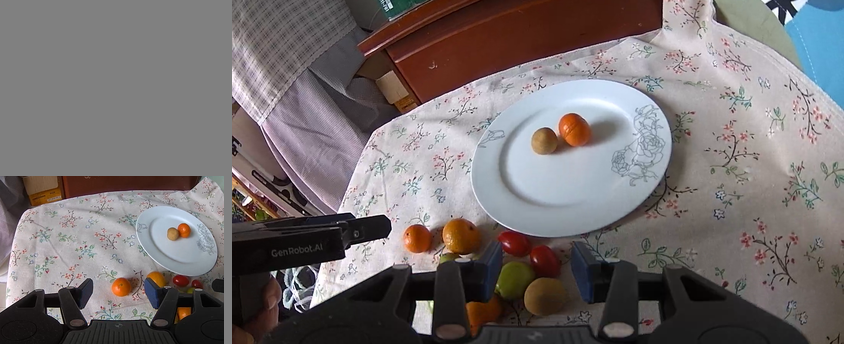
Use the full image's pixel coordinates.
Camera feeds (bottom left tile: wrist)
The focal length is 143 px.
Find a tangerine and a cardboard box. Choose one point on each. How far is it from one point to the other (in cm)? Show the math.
Tangerine: at (121, 286), depth ≈ 20.5 cm
Cardboard box: at (42, 185), depth ≈ 40.3 cm
Offset in the image plane ≈ 37.4 cm
Depth offset = 40.3 − 20.5 = 19.8 cm
Straight-line distance = √(offset in the image plane² + depth offset²) = √(37.4² + 19.8²) = 42.3 cm
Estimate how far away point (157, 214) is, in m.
0.339
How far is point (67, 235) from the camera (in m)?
0.287
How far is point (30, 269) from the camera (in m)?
0.226
